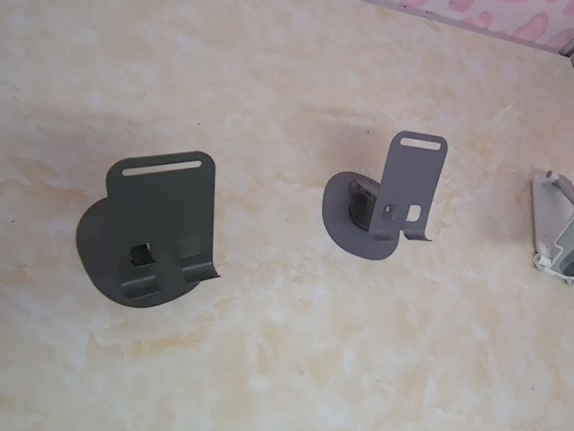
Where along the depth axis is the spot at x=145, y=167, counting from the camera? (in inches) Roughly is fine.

10in

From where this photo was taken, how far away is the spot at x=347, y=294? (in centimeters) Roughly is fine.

39cm

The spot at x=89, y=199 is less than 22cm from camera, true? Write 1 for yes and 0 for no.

0

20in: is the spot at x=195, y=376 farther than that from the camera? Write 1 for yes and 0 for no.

0

